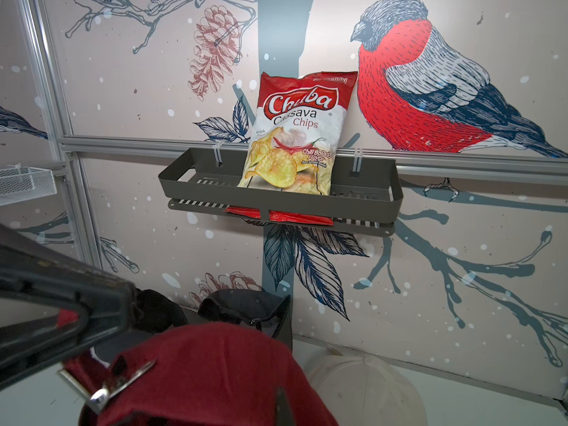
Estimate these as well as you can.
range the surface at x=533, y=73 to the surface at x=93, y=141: 88 centimetres
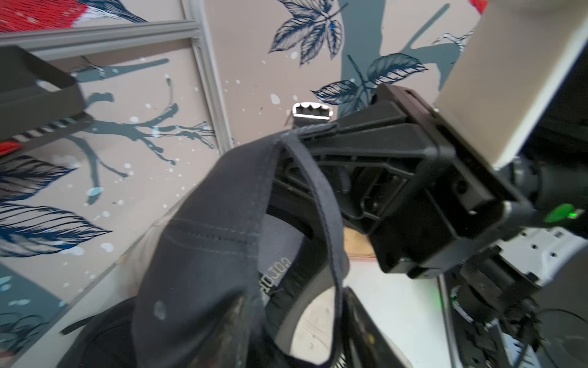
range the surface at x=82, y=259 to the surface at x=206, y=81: 55 centimetres
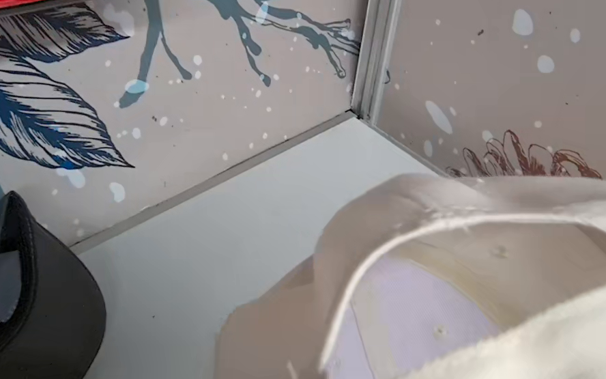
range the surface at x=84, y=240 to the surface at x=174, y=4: 31 centimetres
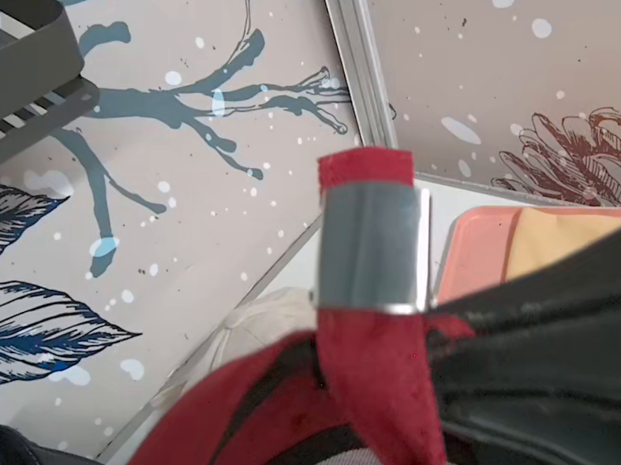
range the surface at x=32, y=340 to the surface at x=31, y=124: 27 centimetres
